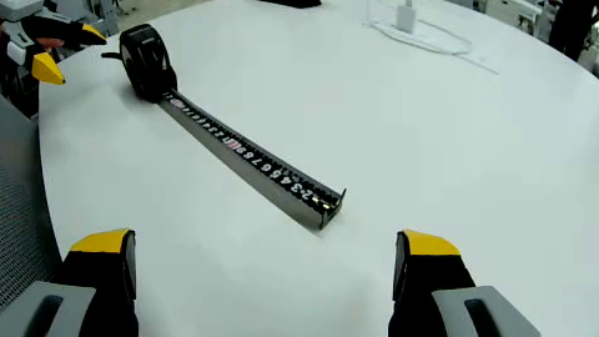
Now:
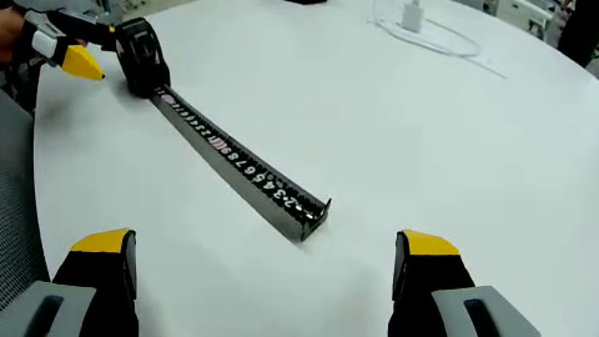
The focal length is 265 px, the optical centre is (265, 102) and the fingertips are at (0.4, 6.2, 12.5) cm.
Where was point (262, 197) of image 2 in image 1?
[280, 192]
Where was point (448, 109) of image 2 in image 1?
[445, 105]
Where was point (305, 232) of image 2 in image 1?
[323, 221]
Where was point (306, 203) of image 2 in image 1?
[323, 195]
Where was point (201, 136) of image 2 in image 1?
[215, 138]
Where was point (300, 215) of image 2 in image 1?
[317, 206]
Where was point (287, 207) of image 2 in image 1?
[305, 199]
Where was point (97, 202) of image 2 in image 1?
[111, 205]
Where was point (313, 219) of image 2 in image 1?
[330, 208]
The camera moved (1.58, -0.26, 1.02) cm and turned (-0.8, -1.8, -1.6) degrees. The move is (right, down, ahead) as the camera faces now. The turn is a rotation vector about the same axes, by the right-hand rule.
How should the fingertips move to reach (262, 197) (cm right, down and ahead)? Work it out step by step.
Match in image 1: (280, 192)
Lens distortion: small
With the camera's turn undone = (280, 192) rotated by (0.8, 1.8, 1.6) degrees = (286, 189)
Disparity in x = 286 − 262 = 24 px
Pixels from centre = 286 − 265 = 21 px
Depth = (focal length × move right − pixels from centre × move ahead) / disparity = (265 × 1.58 − 21 × 1.02) / 24 = (418.7 − 21.42) / 24 = 397.28 / 24 = 16.6 cm
Right of the camera ≈ -0.2 cm
Down from the camera ≈ 6.2 cm
Offset = (right, down, depth) − fingertips = (-0.2, 6.2, 16.6) − (0.4, 6.2, 12.5) = (-0.6, 0.0, 4.1) cm
If I closed now, would that point be between the fingertips? no
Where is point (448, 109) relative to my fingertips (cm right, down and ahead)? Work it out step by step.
Match in image 1: (445, 105)
Lens distortion: too large to triangulate
Depth ≈ 24.2 cm
Right of the camera ≈ 20.2 cm
Down from the camera ≈ 0.7 cm
Offset = (right, down, depth) − fingertips = (20.2, 0.7, 24.2) − (0.4, 6.2, 12.5) = (19.8, -5.5, 11.7) cm
If I closed now, would that point be between the fingertips? no
